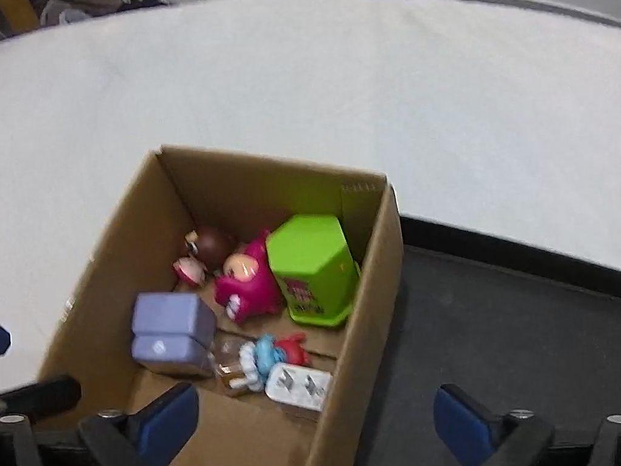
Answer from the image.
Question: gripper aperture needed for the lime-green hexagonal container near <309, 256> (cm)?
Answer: 4.6 cm

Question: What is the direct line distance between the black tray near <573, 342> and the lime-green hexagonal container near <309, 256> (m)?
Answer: 0.192 m

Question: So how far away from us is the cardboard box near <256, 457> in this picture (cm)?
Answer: 26.5 cm

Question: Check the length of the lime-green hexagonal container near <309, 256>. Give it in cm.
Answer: 7.4 cm

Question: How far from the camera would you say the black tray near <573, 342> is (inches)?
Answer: 10.9 in

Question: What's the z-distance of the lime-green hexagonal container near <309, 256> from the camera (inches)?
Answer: 10.3 in

